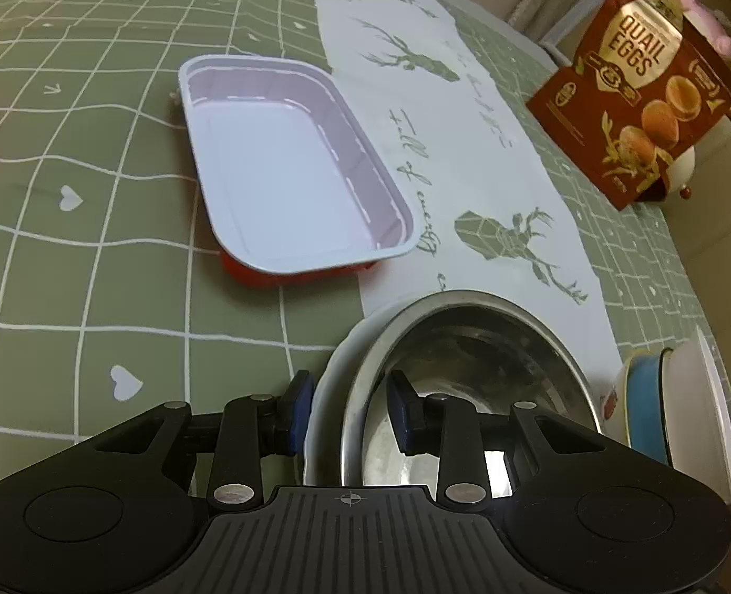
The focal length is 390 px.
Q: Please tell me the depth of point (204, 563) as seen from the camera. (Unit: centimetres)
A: I'd estimate 4.3 centimetres.
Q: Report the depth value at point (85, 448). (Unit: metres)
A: Around 0.063 metres.
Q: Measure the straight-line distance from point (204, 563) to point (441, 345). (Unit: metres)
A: Looks like 0.160 metres.
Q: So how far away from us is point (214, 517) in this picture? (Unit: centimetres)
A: About 5.5 centimetres from the camera.
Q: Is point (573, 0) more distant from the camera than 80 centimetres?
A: Yes.
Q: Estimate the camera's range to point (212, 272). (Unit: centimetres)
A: 18.4 centimetres or so.
